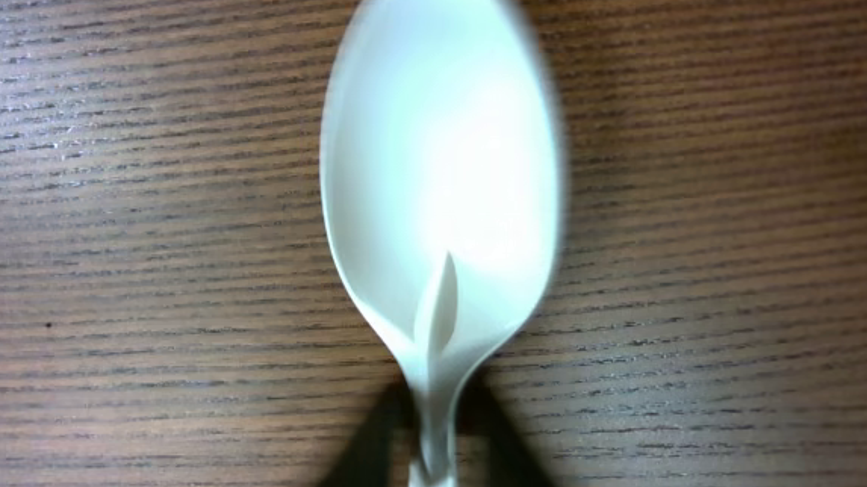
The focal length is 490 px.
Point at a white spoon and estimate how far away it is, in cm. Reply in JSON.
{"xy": [444, 168], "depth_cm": 8.2}
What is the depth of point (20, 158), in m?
0.087
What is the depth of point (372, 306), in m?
0.088
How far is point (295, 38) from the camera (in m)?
0.081
